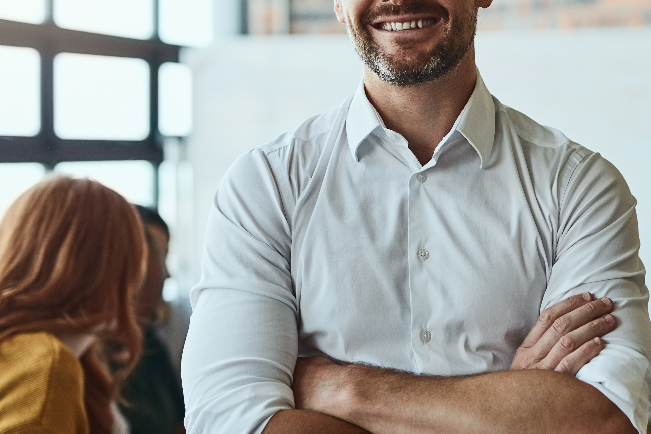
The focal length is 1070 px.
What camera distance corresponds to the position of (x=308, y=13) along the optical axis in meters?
4.77

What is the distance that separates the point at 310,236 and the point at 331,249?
0.04 meters

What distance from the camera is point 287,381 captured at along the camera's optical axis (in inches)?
59.4

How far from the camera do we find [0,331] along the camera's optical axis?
193 cm

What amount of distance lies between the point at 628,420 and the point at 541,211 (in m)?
0.33

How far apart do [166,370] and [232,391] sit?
1.80m

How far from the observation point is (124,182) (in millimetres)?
4558

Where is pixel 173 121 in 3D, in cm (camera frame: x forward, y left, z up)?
(474, 66, 42)

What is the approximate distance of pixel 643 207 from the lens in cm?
372

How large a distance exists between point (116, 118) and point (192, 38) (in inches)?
22.0

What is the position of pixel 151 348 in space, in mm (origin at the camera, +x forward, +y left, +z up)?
(3202, 508, -383)

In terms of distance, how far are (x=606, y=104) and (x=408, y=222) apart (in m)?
2.41

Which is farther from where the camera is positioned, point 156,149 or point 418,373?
point 156,149

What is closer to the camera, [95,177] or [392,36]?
[392,36]

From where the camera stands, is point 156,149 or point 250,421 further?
point 156,149

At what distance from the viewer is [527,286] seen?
1549mm

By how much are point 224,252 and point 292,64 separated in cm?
258

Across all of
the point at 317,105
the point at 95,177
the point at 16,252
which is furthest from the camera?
the point at 317,105

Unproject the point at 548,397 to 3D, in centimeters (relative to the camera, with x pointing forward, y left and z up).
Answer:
(142, -30, -24)

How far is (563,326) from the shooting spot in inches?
57.8

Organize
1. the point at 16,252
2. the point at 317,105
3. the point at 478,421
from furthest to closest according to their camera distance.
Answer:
the point at 317,105
the point at 16,252
the point at 478,421

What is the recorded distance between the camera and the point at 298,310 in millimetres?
1582

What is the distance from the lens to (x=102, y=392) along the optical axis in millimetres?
2149
